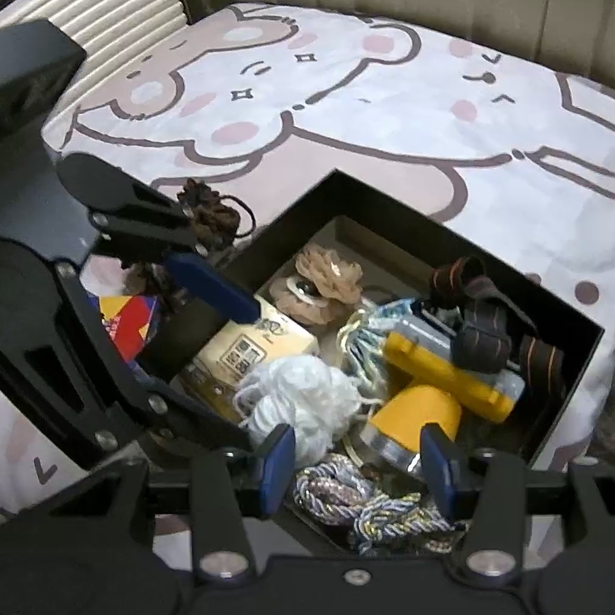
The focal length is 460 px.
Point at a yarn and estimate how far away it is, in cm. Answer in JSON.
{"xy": [302, 392], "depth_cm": 22.9}
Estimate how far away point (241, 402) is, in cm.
24.5
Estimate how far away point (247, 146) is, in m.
0.41
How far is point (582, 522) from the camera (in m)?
0.06
